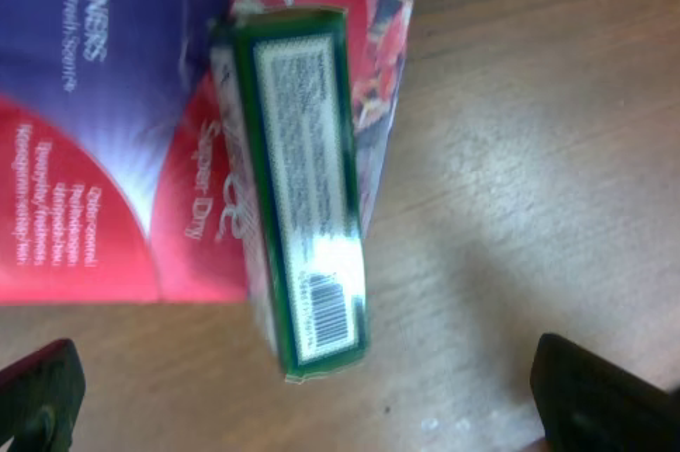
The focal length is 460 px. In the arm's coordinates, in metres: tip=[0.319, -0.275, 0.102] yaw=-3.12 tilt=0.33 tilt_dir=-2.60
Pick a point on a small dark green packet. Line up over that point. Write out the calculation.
Small dark green packet: pixel (278, 49)
Going straight down, the gripper lands at: (280, 308)
Error right in the picture ~ -0.001 m
Error up in the picture ~ 0.062 m
Picture right, in the arm's axes = (cos(yaw), sin(yaw)) = (cos(-3.12), sin(-3.12)) = (-1.000, -0.022)
Picture up, in the arm's axes = (-sin(yaw), cos(yaw)) = (0.022, -1.000)
Move = error right * picture right + error up * picture up = -0.001 * (-1.000, -0.022) + 0.062 * (0.022, -1.000) = (0.002, -0.062) m
Target = tip + move = (0.319, -0.275) + (0.002, -0.062) = (0.321, -0.337) m
Length of the move = sqrt(0.002**2 + (-0.062)**2) = 0.062 m
Lined up to begin with (within 0.02 m)? 0.062 >= 0.02, so no
